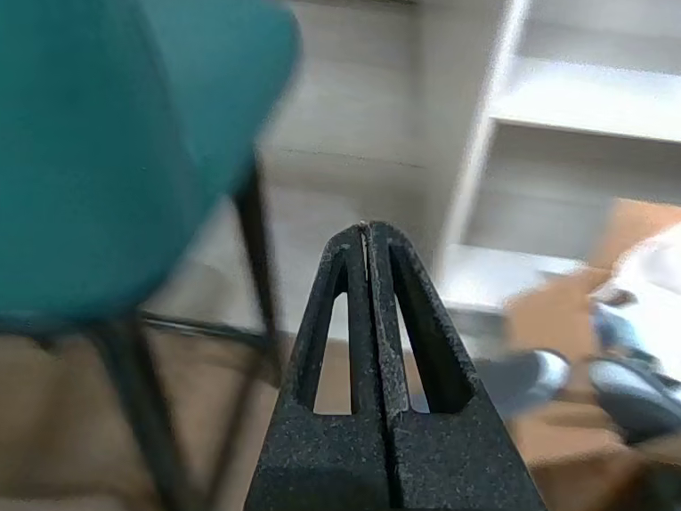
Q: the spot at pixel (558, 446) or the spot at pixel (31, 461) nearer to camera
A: Depth-wise, of the spot at pixel (558, 446) and the spot at pixel (31, 461), the nearer is the spot at pixel (558, 446).
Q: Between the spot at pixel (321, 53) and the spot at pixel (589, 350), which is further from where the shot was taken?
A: In terms of distance to the camera, between the spot at pixel (589, 350) and the spot at pixel (321, 53) the larger belongs to the spot at pixel (321, 53).
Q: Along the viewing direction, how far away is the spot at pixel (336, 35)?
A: The estimated depth of the spot at pixel (336, 35) from the camera is 209.2 centimetres.
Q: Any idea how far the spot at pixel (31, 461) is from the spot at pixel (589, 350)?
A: The Euclidean distance from the spot at pixel (31, 461) to the spot at pixel (589, 350) measures 79.5 centimetres.
